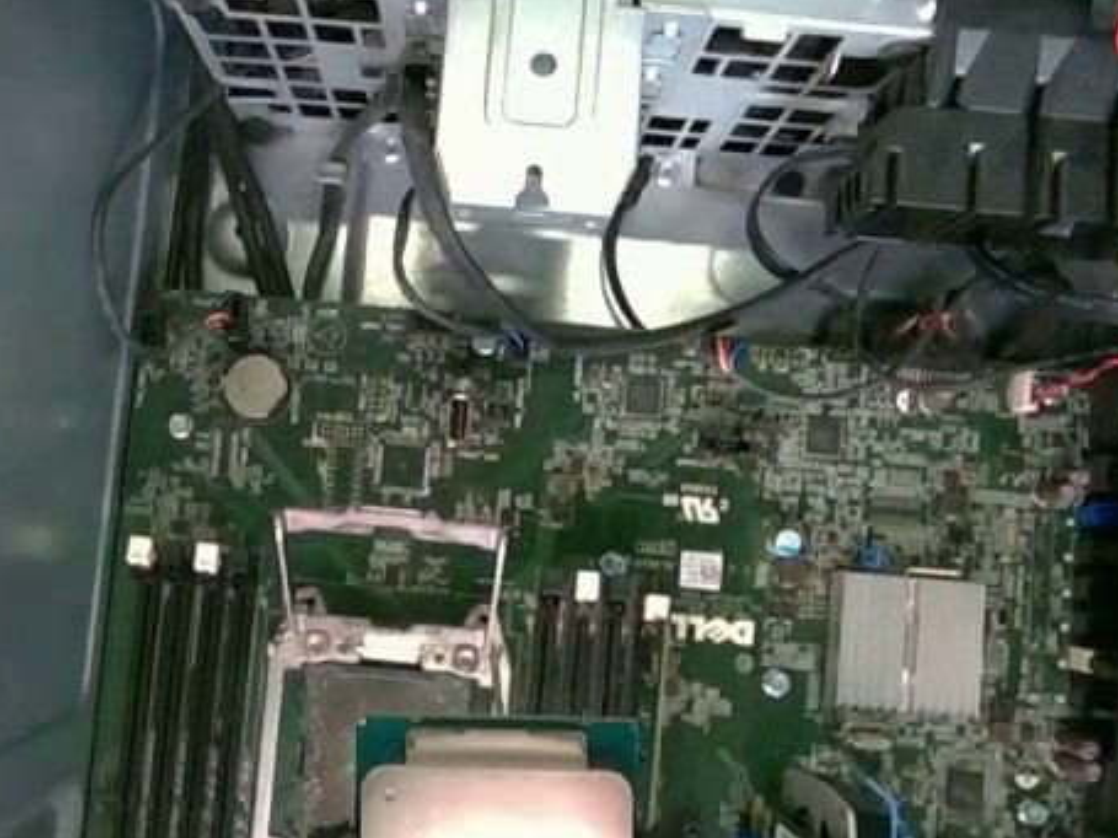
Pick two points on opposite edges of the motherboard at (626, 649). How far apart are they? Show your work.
Physical span ≈ 30.0 cm
Opposite edges: (109, 627), (1064, 669)
Span in the image = √((1064 - 109)² + (669 - 627)²) = 956 px
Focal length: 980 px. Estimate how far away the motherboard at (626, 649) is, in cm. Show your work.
Distance from the camera = focal length × physical span / span in the image = 980 × 30.0 / 956 = 30.8 cm
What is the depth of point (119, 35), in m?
0.28
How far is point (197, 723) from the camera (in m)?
0.30
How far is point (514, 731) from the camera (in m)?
0.16
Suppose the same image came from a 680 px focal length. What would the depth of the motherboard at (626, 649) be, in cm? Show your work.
Distance from the camera = focal length × physical span / span in the image = 680 × 30.0 / 956 = 21.3 cm
